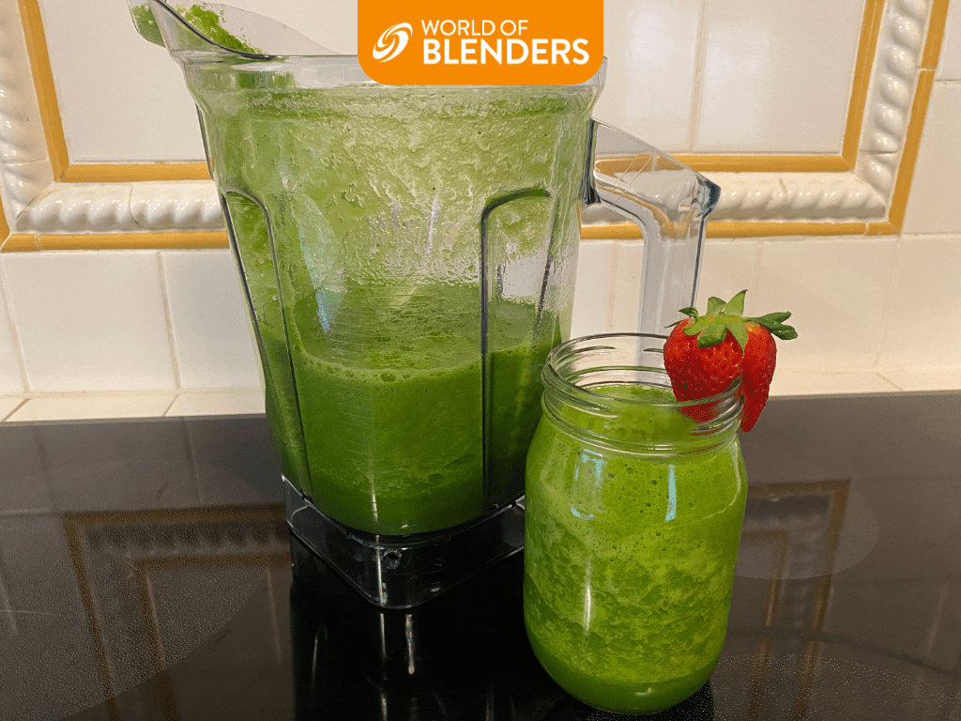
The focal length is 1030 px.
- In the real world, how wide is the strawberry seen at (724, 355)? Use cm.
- 4.4 cm wide.
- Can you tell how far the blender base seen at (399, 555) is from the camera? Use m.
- The depth is 0.420 m.
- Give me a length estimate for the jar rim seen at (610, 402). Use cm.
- Approximately 7.2 cm.
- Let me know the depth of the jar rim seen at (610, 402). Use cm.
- About 34.6 cm from the camera.
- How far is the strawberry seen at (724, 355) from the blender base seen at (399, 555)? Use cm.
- Somewhere around 16.1 cm.
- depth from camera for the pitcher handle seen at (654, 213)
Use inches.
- I'd estimate 16.7 in.
